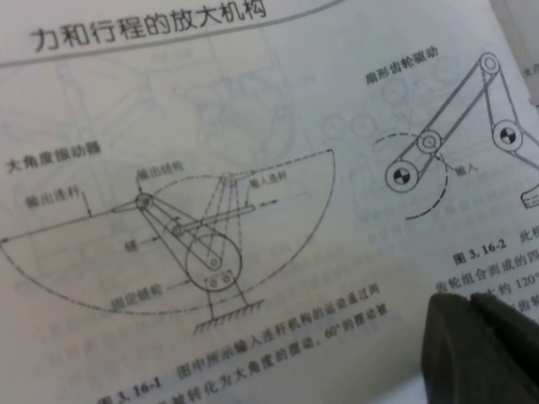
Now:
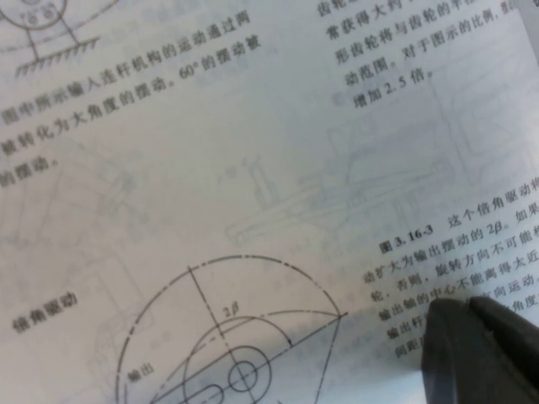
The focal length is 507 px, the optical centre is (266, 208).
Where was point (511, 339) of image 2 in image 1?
on the gripper
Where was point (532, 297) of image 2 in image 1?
out of view
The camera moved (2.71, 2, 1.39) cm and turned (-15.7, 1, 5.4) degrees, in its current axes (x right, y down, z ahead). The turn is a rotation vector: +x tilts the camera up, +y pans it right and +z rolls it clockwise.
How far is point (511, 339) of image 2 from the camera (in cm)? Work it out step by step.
Match in image 1: it moves with the camera, so can't triangulate
Depth ≈ 9.2 cm
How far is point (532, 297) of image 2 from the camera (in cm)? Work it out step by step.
Match in image 1: out of view, so can't triangulate
Depth ≈ 11.5 cm
